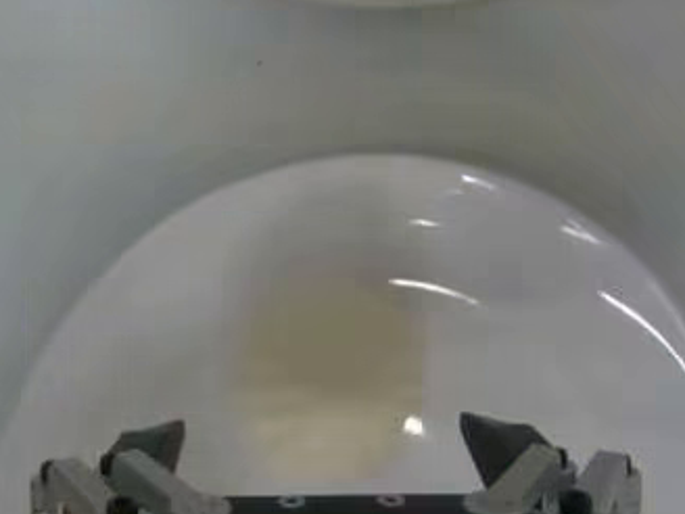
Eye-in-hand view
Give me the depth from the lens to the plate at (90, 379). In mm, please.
267 mm
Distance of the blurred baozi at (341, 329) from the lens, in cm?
29.1 cm
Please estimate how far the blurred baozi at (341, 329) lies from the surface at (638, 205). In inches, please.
5.7 in
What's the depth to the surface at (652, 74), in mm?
318 mm
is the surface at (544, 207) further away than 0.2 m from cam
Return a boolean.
true
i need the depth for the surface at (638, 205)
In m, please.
0.316 m
